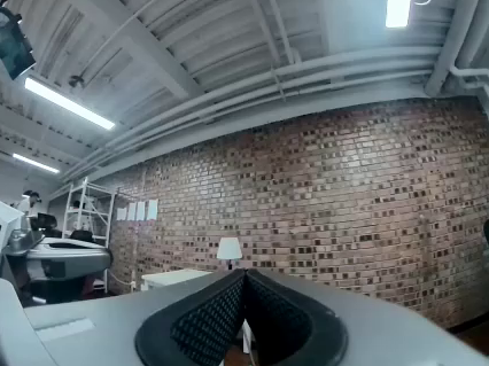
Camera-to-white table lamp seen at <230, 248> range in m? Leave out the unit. 1.393
